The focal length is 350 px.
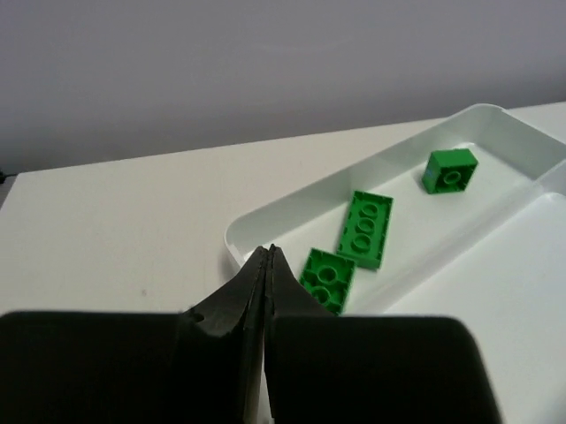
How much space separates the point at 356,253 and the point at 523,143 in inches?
7.46

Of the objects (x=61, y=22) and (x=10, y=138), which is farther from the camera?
(x=10, y=138)

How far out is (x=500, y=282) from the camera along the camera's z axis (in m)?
0.23

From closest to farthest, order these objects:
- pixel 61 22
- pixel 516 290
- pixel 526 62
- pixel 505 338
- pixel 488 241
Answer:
pixel 505 338 → pixel 516 290 → pixel 488 241 → pixel 61 22 → pixel 526 62

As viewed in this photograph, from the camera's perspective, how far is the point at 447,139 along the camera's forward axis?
12.21 inches

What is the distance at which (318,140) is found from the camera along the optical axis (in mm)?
349

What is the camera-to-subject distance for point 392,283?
0.764 feet

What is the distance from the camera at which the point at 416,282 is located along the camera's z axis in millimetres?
234

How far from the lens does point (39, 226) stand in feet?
0.92

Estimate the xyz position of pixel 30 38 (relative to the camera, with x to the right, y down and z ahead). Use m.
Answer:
(-0.208, -0.147, 0.282)

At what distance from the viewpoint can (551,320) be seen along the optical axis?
214mm

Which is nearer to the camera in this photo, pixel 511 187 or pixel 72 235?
pixel 72 235

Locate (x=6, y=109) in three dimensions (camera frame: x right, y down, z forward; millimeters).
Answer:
(-258, -100, 319)

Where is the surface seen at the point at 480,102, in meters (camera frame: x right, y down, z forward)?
(0.234, -0.136, 0.407)

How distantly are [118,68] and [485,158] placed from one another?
0.35 metres

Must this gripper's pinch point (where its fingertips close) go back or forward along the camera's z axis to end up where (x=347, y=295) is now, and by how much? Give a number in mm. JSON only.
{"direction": "forward", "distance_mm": 58}

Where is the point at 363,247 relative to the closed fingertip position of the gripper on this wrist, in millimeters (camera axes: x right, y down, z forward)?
(61, 4, 87)

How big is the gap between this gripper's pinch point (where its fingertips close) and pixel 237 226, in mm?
94

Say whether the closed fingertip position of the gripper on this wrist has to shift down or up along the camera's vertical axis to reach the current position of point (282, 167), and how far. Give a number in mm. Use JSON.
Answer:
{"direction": "up", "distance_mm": 63}

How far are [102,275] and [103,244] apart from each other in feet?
0.10

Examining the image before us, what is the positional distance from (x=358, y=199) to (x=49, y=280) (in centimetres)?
23.8

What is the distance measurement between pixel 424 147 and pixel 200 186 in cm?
20.0

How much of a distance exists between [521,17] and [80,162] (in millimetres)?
477

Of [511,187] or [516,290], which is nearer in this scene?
[516,290]

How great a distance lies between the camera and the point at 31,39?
28.2cm

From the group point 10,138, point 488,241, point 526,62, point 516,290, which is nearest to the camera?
point 516,290

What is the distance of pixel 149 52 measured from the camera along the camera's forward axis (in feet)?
1.00
